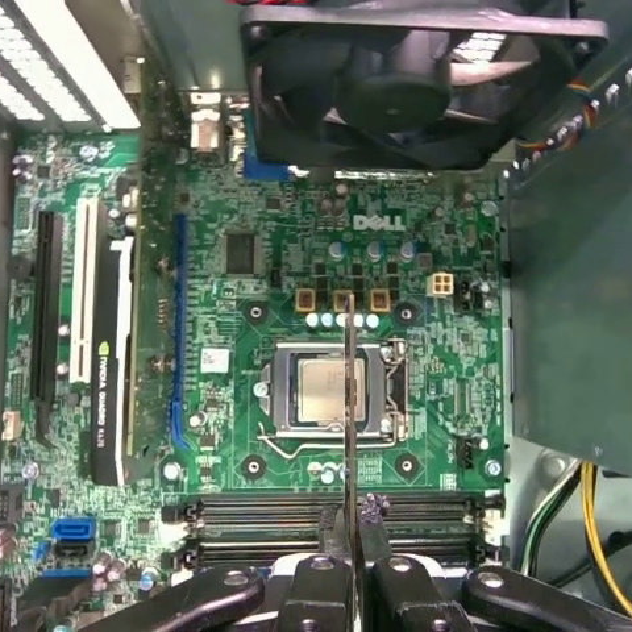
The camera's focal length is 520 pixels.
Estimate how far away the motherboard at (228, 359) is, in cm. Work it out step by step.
True size ≈ 24.5 cm
Endpoints: (8, 338), (502, 386)
Apparent size = sqrt((502 - 8)^2 + (386 - 338)^2) = 496 px
Distance = focal length * true size / apparent size = 520 * 24.5 / 496 = 25.7 cm
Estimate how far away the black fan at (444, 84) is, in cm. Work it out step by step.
True size ≈ 9.5 cm
Endpoints: (249, 84), (564, 84)
Apparent size = 564 - 249 = 315 px
Distance = focal length * true size / apparent size = 520 * 9.5 / 315 = 15.7 cm
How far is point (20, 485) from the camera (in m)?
0.242
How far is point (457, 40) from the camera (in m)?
0.150
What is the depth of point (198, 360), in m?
0.256
